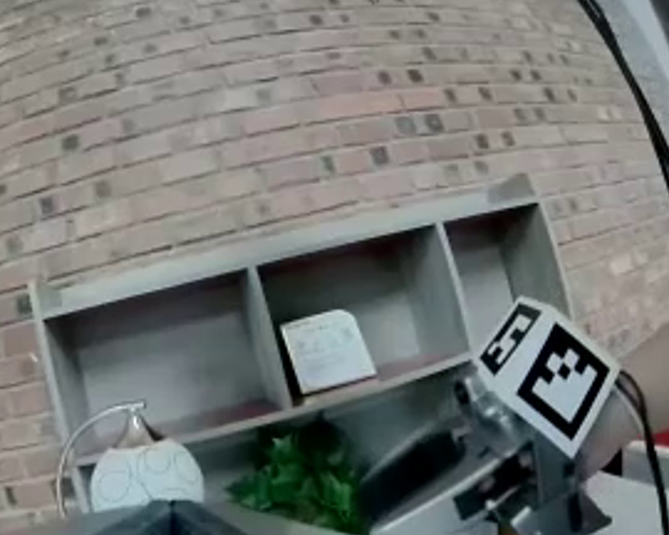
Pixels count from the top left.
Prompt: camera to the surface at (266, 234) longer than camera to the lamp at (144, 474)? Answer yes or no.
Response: Yes.

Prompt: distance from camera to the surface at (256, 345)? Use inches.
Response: 23.4 in.

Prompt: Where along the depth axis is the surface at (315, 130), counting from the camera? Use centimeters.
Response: 77.1 cm.

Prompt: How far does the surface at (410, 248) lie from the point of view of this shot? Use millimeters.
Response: 714 mm.

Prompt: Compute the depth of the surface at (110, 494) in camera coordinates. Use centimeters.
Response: 28.7 cm.

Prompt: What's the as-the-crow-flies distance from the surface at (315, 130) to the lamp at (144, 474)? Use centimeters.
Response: 69.0 cm.

